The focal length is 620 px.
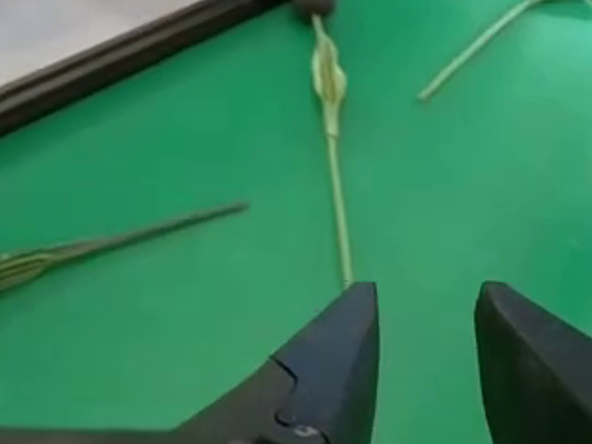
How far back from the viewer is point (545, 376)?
69mm

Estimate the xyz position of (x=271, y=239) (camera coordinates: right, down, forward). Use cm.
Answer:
(-1.4, 1.0, 37.0)

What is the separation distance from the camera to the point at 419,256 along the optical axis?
374 millimetres

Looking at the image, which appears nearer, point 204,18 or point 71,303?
point 71,303

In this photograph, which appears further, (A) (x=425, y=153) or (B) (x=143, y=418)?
(A) (x=425, y=153)

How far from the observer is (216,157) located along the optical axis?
402 millimetres

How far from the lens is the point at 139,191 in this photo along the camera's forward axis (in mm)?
380

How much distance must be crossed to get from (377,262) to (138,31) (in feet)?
0.76

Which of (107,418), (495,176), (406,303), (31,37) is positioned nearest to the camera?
(107,418)

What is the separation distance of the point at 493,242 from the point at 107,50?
28.6 centimetres

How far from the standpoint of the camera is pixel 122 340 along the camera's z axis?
1.074 ft

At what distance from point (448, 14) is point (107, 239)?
34.3 cm

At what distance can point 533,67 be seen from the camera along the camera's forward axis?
492 mm

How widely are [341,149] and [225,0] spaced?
15.3 centimetres

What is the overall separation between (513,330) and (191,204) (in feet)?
1.03

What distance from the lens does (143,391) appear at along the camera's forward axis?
1.030ft

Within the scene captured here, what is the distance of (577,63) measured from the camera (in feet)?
1.65

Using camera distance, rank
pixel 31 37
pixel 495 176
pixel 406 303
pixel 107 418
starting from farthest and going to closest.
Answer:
1. pixel 31 37
2. pixel 495 176
3. pixel 406 303
4. pixel 107 418

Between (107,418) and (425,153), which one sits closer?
(107,418)

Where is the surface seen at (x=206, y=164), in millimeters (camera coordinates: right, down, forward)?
(-56, -36, 397)

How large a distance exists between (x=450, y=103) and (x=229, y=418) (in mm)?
425

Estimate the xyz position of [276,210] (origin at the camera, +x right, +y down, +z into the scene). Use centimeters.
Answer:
(-1.1, -0.7, 38.3)

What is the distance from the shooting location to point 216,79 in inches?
17.37
